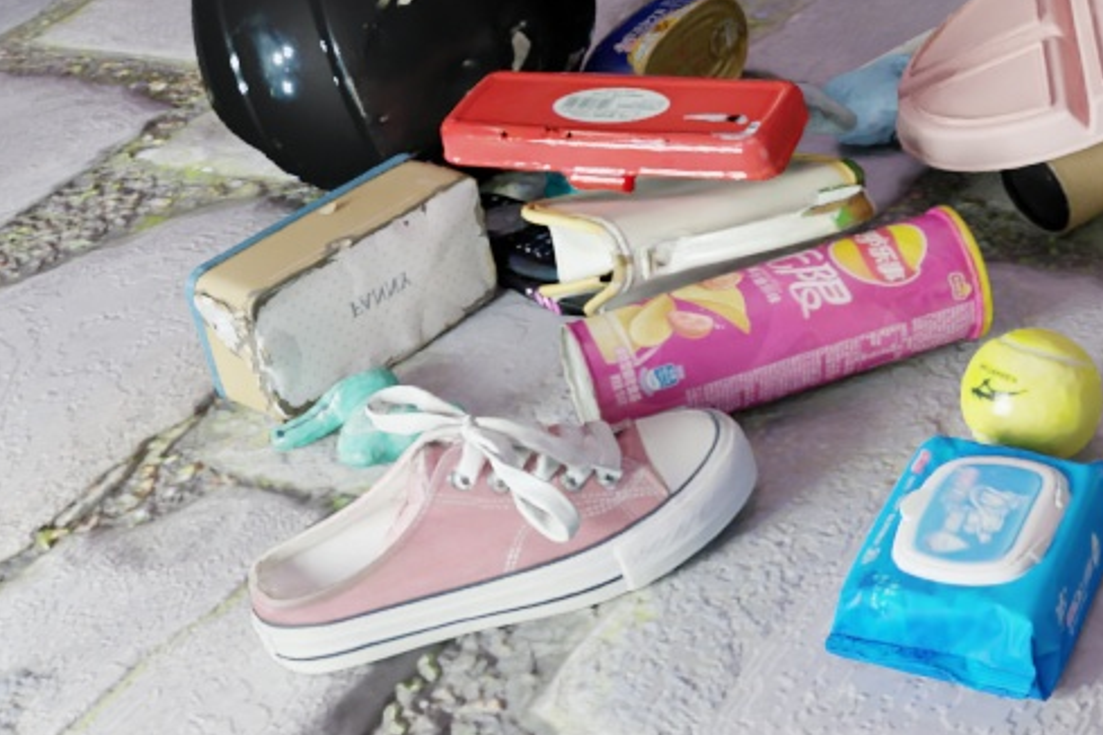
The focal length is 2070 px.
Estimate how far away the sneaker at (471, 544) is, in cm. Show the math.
Edge pixels: (247, 580), (751, 449)
True size parallel to the image plane ≈ 23.6 cm
Apparent size = √((751 − 247)² + (580 − 449)²) = 521 px
Distance from the camera = focal length × true size / apparent size = 2070 × 23.6 / 521 = 93.8 cm
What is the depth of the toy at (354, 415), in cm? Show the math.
Edge pixels: (278, 450), (387, 369)
True size parallel to the image plane ≈ 7.0 cm
Apparent size = √((387 − 278)² + (450 − 369)²) = 136 px
Distance from the camera = focal length × true size / apparent size = 2070 × 7.0 / 136 = 106.5 cm
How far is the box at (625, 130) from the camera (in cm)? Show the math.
Edge pixels: (439, 128), (801, 138)
True size parallel to the image plane ≈ 20.3 cm
Apparent size = √((801 − 439)² + (138 − 128)²) = 362 px
Distance from the camera = focal length × true size / apparent size = 2070 × 20.3 / 362 = 116.1 cm
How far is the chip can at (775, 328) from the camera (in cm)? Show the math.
Edge pixels: (570, 388), (986, 262)
True size parallel to the image plane ≈ 22.0 cm
Apparent size = √((986 − 570)² + (388 − 262)²) = 435 px
Distance from the camera = focal length × true size / apparent size = 2070 × 22.0 / 435 = 104.7 cm
